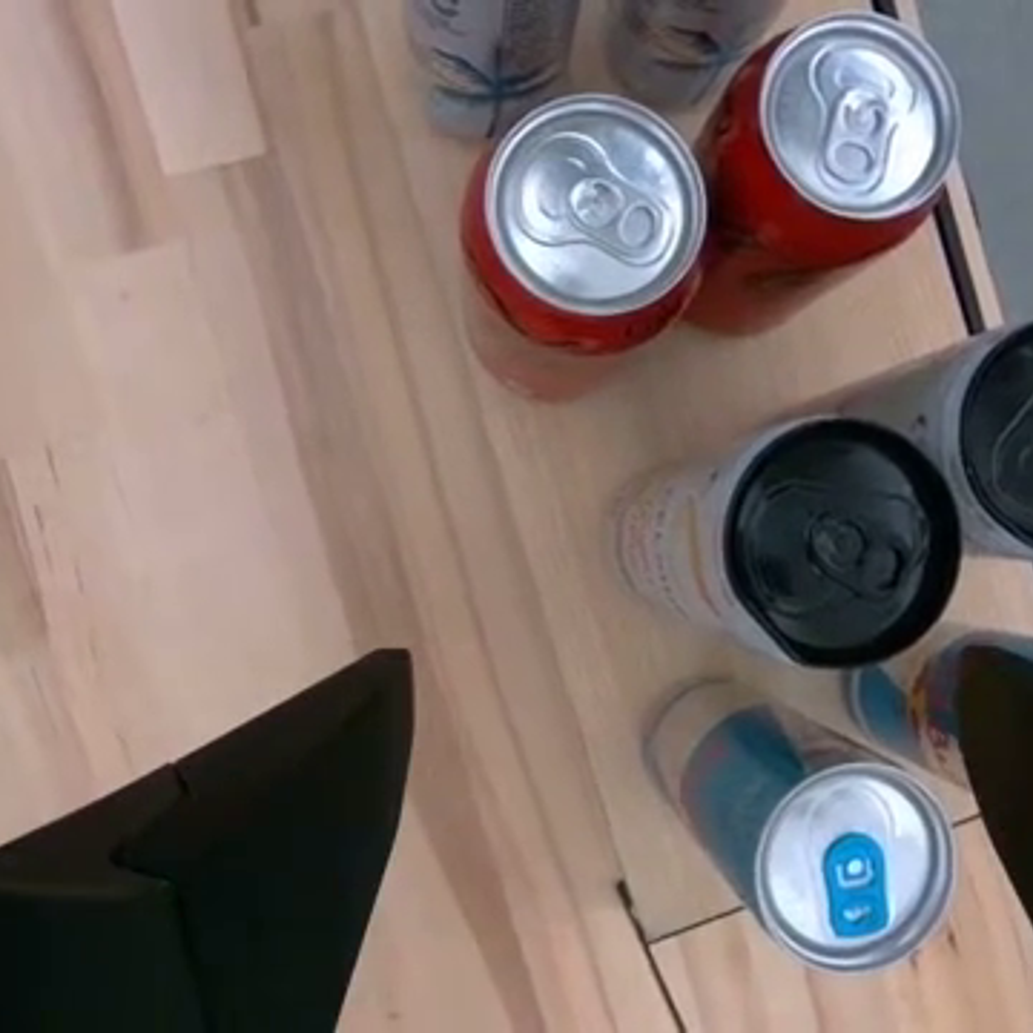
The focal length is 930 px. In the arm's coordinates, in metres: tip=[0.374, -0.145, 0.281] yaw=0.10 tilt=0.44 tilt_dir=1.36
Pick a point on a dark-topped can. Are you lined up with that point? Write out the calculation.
Dark-topped can: at (781, 540)
Where the gripper would land: (540, 609)
Gap right in the picture ≈ 0.041 m
Gap up in the picture ≈ 0.020 m
Picture right, in the arm's axes = (cos(yaw), sin(yaw)) = (cos(0.10), sin(0.10)) = (0.995, 0.100)
Picture up, in the arm's axes = (-sin(yaw), cos(yaw)) = (-0.100, 0.995)
Move = gap right · picture right + gap up · picture up = 0.041 · (0.995, 0.100) + 0.020 · (-0.100, 0.995) = (0.039, 0.024) m
Target = tip + move = (0.374, -0.145) + (0.039, 0.024) = (0.413, -0.121) m
Distance to move = √(0.039² + 0.024²) = 0.046 m
Lined up (within 0.02 m)? 0.046 ≥ 0.02, so no
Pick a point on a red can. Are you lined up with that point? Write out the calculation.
Red can: at (586, 213)
Where the gripper would land: (540, 609)
Gap right in the picture ≈ 0.000 m
Gap up in the picture ≈ 0.100 m
Picture right, in the arm's axes = (cos(yaw), sin(yaw)) = (cos(0.10), sin(0.10)) = (0.995, 0.100)
Picture up, in the arm's axes = (-sin(yaw), cos(yaw)) = (-0.100, 0.995)
Move = gap right · picture right + gap up · picture up = 0.000 · (0.995, 0.100) + 0.100 · (-0.100, 0.995) = (-0.010, 0.100) m
Target = tip + move = (0.374, -0.145) + (-0.010, 0.100) = (0.364, -0.045) m
Distance to move = √((-0.010)² + 0.100²) = 0.100 m
Lined up (within 0.02 m)? 0.100 ≥ 0.02, so no
